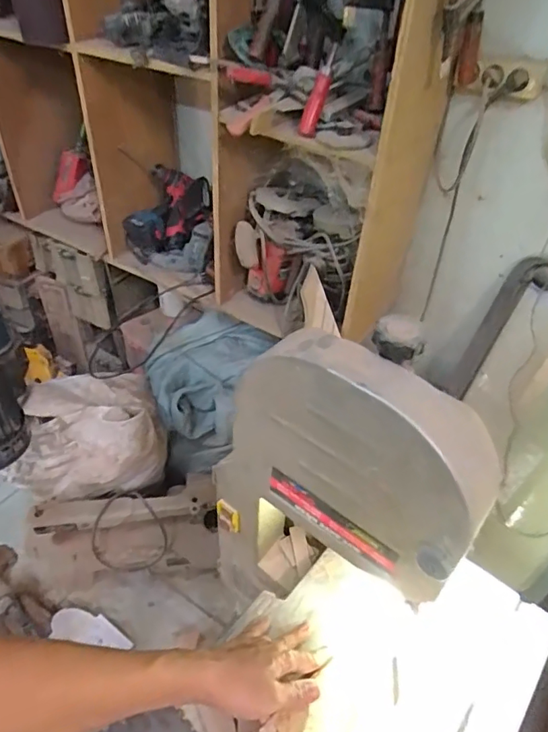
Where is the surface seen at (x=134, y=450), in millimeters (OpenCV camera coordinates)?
(-358, 216, 1318)

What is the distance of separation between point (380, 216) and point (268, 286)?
363 mm

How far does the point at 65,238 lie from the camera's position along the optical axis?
1484mm

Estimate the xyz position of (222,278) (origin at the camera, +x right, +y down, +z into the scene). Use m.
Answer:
(-0.132, -0.225, 1.321)

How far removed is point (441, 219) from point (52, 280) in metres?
1.226

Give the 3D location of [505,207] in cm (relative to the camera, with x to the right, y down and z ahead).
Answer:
(49.7, -34.0, 110.8)

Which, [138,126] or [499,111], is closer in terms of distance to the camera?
[499,111]

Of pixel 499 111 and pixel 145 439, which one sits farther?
pixel 145 439

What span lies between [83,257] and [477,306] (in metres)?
1.085

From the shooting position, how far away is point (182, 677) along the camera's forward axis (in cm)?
44.8

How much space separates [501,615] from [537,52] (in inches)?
37.61

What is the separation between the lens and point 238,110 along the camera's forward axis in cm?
100.3

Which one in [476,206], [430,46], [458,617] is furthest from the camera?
[476,206]

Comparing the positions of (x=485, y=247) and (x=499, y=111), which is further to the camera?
(x=485, y=247)

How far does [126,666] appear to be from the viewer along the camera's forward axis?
422mm

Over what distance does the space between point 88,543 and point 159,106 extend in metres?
1.088

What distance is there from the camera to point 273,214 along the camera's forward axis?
1191 millimetres

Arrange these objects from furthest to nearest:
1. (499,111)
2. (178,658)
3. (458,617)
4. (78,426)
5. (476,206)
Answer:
1. (78,426)
2. (476,206)
3. (499,111)
4. (458,617)
5. (178,658)

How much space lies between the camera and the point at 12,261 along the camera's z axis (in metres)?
1.701

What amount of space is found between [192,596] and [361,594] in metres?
0.830

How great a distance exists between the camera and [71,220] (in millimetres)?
1524

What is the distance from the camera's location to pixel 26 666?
0.374 meters

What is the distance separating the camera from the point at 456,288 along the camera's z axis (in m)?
1.304
